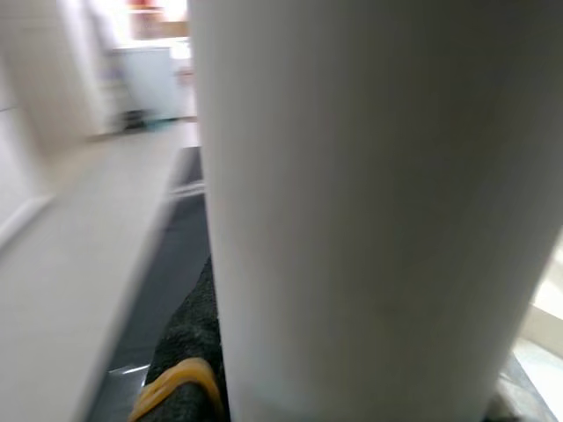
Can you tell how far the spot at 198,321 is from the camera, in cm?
~6.8 cm
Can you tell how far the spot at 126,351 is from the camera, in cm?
~30.6 cm
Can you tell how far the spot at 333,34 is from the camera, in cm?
~4.0 cm
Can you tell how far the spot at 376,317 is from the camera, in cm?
~5.5 cm
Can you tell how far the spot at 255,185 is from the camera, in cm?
~5.1 cm
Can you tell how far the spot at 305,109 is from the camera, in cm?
~4.3 cm
